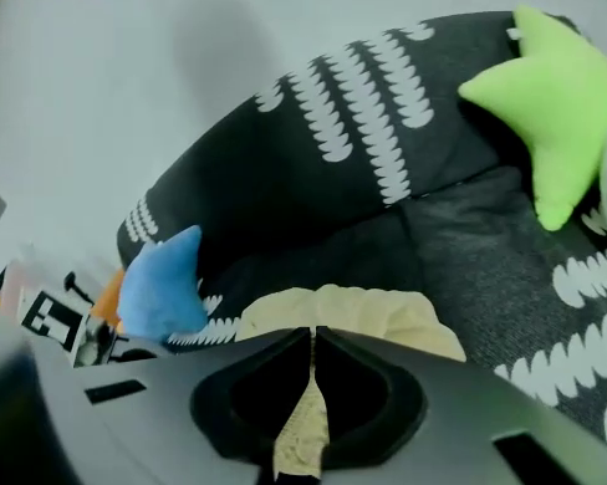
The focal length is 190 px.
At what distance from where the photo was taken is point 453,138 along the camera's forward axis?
211 millimetres

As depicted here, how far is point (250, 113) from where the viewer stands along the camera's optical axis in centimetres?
28.2

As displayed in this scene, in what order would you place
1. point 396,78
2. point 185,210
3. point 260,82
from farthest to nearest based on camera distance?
1. point 185,210
2. point 260,82
3. point 396,78

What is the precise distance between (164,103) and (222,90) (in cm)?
15.8

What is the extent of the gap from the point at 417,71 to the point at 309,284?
360mm

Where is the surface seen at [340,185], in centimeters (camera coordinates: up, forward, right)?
(9.5, 30.1, 6.1)

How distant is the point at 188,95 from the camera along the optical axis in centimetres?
30.4

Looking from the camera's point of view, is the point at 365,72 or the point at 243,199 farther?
the point at 243,199

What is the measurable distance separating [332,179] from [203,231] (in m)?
0.319

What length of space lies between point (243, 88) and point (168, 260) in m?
0.388

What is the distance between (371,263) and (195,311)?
1.068 ft

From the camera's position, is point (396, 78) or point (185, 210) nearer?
point (396, 78)

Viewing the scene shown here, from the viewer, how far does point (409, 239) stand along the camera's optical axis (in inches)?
9.26

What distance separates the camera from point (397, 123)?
0.228 meters

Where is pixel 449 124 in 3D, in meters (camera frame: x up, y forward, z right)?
(0.174, 0.203, 0.216)

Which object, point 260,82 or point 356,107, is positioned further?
point 260,82

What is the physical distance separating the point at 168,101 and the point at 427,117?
1.708ft

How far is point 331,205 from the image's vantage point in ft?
1.060

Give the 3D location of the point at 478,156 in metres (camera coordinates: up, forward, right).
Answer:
(0.135, 0.210, 0.275)

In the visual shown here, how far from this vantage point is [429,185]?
10.35 inches

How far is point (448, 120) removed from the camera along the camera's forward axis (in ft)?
0.657

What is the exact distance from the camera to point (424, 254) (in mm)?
208

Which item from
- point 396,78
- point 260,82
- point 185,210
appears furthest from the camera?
point 185,210
